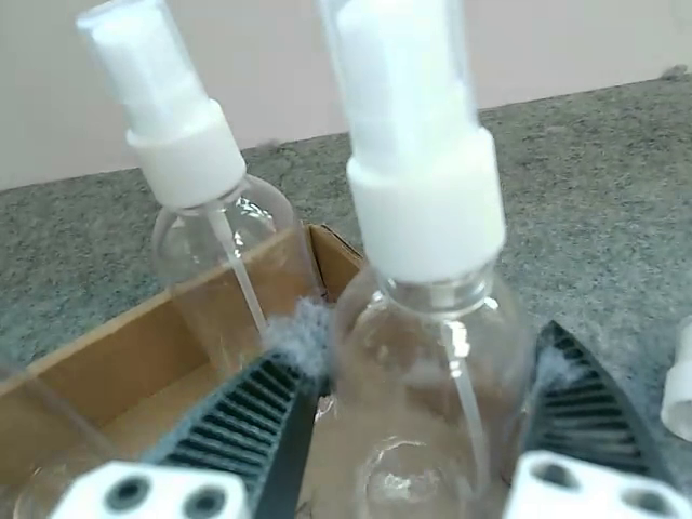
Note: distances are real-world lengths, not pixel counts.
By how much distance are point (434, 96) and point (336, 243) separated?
0.114 m

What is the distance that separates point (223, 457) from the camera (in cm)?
8.6

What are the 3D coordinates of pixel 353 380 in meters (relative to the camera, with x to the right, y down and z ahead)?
(0.002, 0.027, 0.110)

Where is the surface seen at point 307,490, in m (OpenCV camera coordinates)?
(-0.013, 0.077, 0.163)

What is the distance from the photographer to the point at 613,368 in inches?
7.07

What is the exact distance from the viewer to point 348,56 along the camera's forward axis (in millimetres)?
81

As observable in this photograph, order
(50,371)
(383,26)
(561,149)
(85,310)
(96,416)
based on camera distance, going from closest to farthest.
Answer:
(383,26) < (50,371) < (96,416) < (85,310) < (561,149)

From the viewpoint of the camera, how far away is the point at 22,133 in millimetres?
320

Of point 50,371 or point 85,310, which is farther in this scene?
point 85,310

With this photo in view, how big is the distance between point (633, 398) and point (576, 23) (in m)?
0.227

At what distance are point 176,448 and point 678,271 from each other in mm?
210

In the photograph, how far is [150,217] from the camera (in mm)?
290

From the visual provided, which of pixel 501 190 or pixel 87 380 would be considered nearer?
pixel 87 380

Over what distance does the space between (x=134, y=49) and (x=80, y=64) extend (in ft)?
0.793

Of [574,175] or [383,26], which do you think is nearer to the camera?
[383,26]

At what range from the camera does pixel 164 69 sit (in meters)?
0.099

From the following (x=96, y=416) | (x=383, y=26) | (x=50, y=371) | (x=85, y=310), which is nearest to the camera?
(x=383, y=26)

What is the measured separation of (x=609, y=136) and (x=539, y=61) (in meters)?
0.067

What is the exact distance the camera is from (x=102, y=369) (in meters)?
0.180

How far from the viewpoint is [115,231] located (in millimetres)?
286

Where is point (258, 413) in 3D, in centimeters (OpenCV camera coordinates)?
(-1.7, 3.1, 9.7)

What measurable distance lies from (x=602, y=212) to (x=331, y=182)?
0.474 feet

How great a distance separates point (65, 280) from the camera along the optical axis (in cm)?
26.3
